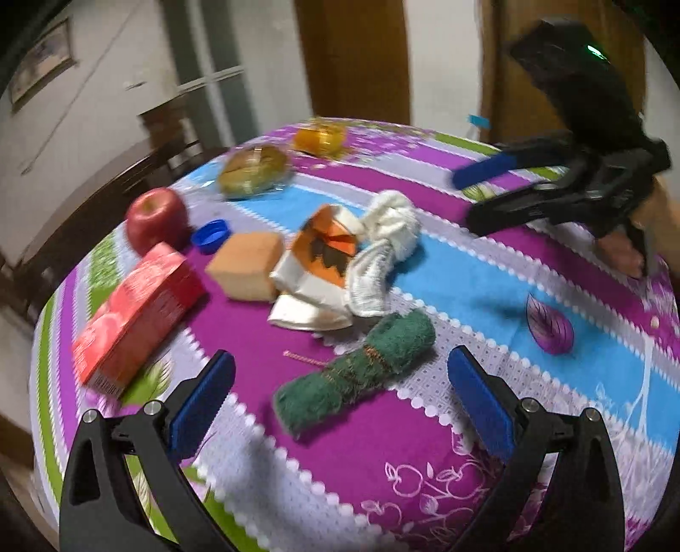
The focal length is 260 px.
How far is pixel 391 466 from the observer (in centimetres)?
10.4

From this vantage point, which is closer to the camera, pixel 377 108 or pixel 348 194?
pixel 348 194

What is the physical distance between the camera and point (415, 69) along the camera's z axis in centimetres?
111.4

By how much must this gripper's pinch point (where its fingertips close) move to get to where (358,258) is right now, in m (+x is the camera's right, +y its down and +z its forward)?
(0.009, -0.049, 0.029)

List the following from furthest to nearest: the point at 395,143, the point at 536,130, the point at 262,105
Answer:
the point at 262,105 → the point at 536,130 → the point at 395,143

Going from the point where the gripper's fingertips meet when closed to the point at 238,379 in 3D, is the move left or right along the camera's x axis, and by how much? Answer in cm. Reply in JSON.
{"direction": "left", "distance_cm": 6.4}

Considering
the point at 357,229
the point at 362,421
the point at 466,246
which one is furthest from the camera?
the point at 466,246

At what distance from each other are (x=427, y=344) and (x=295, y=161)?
326 millimetres

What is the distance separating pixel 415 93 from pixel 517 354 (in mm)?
1660

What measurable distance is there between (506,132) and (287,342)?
5.759 ft

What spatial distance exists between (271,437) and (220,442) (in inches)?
1.29

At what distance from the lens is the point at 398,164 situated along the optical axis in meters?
0.307

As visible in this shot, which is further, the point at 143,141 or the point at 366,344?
the point at 143,141

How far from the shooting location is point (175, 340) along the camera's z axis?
0.169 m

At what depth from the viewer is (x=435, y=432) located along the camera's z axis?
11.2 cm

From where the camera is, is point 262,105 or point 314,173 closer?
point 314,173

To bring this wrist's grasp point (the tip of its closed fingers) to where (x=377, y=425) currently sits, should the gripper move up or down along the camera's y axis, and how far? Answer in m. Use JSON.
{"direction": "down", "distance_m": 0.039}

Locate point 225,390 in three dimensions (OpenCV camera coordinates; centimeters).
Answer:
(-5.0, 4.6, 9.8)

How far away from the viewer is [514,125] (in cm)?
112.0

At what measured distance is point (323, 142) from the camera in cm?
33.3

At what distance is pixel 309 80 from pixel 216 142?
3.334 feet

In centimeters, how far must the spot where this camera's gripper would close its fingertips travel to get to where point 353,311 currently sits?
2.5

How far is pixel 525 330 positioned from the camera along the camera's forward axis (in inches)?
5.49

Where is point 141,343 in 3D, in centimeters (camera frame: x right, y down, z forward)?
(-15.1, 4.6, 15.0)

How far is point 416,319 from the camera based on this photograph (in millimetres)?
133

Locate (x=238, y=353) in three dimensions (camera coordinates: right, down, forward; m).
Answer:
(-0.069, 0.047, 0.158)
